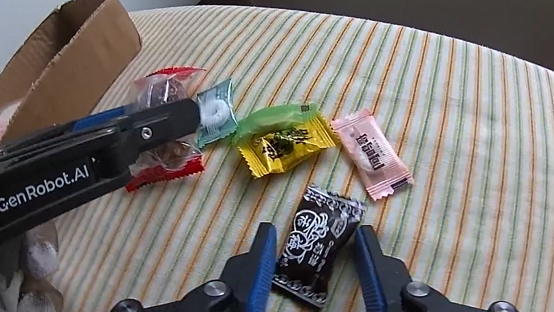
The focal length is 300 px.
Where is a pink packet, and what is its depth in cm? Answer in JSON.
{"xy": [385, 174], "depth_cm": 13.6}
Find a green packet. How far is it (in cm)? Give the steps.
Pixel: (273, 118)
Edge pixels: (236, 131), (316, 105)
Span in the image = sqrt((316 - 236)**2 + (131 - 105)**2) = 84 px
Actual span ~ 4.5 cm
Distance = focal length * actual span / span in the image = 300 * 4.5 / 84 = 16.1 cm
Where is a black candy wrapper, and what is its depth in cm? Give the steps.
Pixel: (327, 219)
Edge pixels: (289, 234), (336, 254)
Span in the image = sqrt((336 - 289)**2 + (254 - 234)**2) = 51 px
Actual span ~ 2.2 cm
Distance = focal length * actual span / span in the image = 300 * 2.2 / 51 = 12.9 cm
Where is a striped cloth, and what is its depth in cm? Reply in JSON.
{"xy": [548, 198], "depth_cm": 11.8}
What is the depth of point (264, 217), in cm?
13.6
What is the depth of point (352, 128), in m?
0.15
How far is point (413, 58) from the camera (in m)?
0.17
